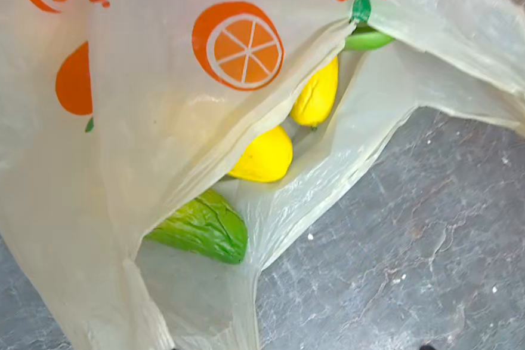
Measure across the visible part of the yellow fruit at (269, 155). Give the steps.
Physical span: about 4.2 cm
Endpoints: (252, 180), (286, 133)
Apparent span = sqrt((286 - 252)^2 + (180 - 133)^2) = 58 px
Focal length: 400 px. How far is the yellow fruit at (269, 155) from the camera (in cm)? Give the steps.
Depth = focal length * physical span / apparent span = 400 * 4.2 / 58 = 29.0 cm
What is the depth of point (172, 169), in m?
0.190
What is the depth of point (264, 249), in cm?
30.1
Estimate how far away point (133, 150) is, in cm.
19.4
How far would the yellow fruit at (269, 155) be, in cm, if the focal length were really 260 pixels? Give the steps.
Depth = focal length * physical span / apparent span = 260 * 4.2 / 58 = 18.8 cm
